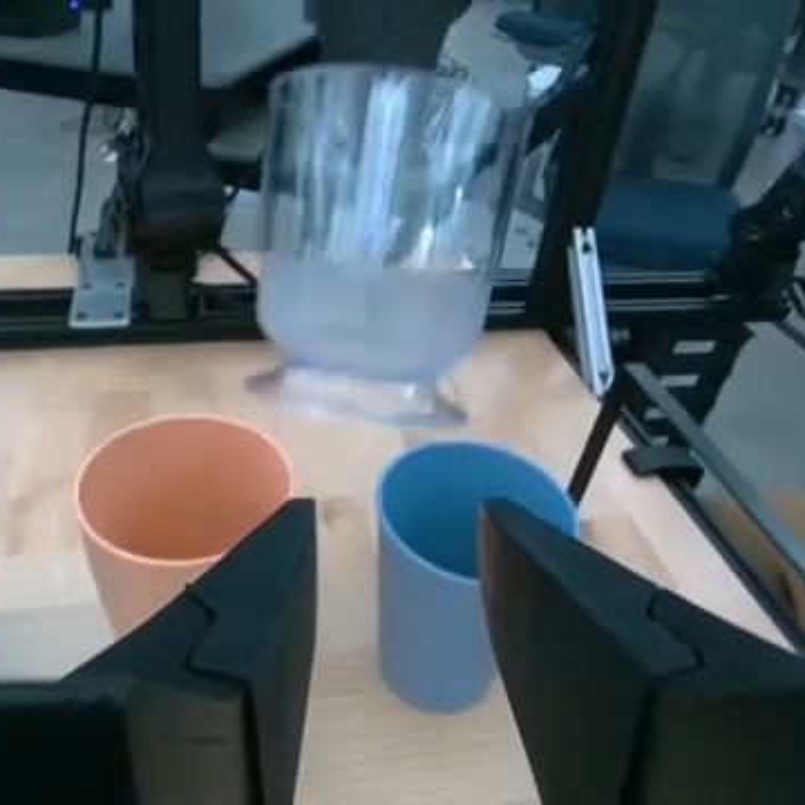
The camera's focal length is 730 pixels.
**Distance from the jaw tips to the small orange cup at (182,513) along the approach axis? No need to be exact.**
17 centimetres

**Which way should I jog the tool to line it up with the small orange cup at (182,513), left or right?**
Left

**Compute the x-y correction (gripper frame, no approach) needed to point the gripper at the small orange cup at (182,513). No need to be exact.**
Left by 7 centimetres and down by 9 centimetres

